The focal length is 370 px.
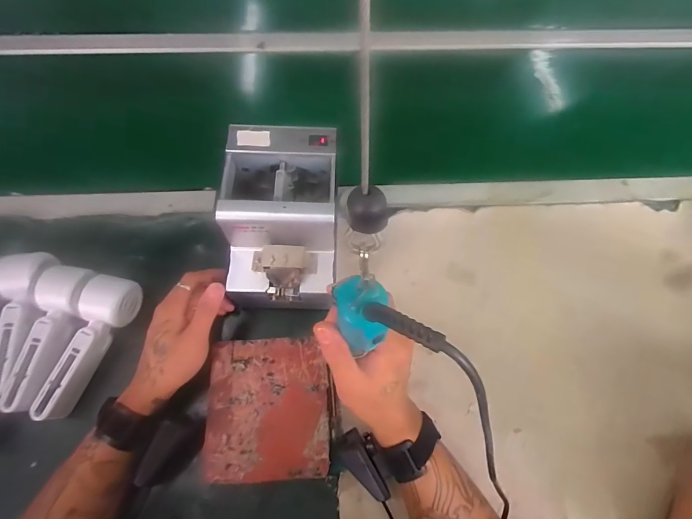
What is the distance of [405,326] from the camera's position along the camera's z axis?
188 millimetres

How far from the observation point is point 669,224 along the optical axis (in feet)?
1.731

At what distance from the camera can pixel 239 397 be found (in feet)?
1.301

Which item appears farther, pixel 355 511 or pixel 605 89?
pixel 605 89

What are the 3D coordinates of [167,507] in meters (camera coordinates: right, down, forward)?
(-0.189, 0.262, 0.385)

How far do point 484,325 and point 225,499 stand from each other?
0.362m

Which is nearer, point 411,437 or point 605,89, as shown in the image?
point 411,437

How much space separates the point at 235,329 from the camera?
1.587ft

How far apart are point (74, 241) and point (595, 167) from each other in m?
1.512

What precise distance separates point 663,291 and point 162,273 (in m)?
0.677

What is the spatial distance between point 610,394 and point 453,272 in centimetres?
23.2

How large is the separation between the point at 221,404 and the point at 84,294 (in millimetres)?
203

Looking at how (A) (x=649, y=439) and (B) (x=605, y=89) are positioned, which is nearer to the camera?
(A) (x=649, y=439)

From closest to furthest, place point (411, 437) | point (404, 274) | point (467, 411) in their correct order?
point (411, 437) → point (467, 411) → point (404, 274)

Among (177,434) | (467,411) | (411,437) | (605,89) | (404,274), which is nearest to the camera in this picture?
(411,437)

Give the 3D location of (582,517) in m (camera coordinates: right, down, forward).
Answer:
(0.256, 0.280, 0.396)

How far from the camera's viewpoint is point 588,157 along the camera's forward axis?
1291mm

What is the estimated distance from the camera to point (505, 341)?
46.3 centimetres

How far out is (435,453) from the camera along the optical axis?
0.347 meters

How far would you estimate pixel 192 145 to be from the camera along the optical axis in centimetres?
85.1

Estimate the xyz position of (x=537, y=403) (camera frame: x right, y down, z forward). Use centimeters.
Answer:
(23.1, 17.3, 44.0)

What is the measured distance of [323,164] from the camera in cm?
41.9

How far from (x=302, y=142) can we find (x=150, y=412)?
330 mm
